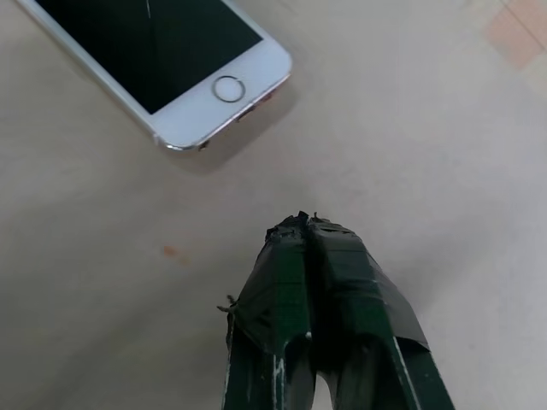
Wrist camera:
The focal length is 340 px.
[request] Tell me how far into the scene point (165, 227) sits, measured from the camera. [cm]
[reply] 10.1cm
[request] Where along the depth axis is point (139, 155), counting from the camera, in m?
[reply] 0.106m
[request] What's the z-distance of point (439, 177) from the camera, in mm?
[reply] 135mm
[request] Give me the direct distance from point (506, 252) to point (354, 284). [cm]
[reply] 10.3cm
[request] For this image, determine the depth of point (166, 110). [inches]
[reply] 4.1in
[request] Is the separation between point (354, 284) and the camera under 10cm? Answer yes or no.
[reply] yes
